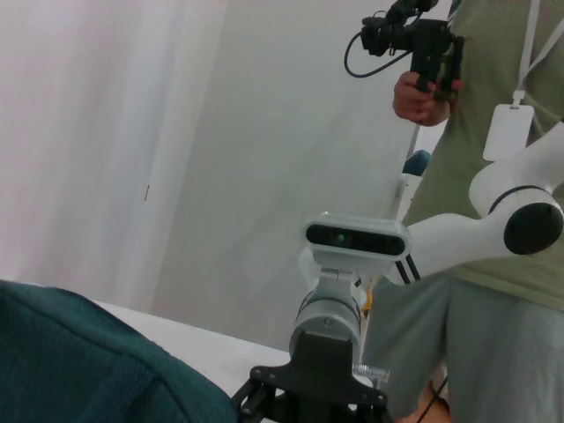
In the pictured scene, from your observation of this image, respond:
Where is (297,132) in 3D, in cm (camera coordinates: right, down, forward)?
(6.7, -25.6, 169.0)

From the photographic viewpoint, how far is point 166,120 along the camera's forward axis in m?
1.309

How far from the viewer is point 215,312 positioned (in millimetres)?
1730

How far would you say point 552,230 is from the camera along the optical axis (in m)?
0.617

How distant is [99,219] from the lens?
1.073 m

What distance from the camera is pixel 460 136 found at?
934 mm

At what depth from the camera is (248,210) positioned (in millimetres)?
1701

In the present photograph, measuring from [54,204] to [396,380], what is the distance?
67.3 centimetres

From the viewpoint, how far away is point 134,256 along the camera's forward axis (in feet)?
4.501

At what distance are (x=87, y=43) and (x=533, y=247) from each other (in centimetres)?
68.5

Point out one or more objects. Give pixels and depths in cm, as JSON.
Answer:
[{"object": "person", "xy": [458, 167], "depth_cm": 93.8}]

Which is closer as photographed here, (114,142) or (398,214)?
(114,142)

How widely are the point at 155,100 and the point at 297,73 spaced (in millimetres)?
605

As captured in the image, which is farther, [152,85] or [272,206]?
[272,206]

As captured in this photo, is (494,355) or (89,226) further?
(89,226)

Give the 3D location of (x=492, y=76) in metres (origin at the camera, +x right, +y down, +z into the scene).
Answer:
(0.349, -0.223, 0.876)

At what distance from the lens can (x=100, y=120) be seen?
948 millimetres

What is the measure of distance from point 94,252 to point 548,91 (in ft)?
2.873
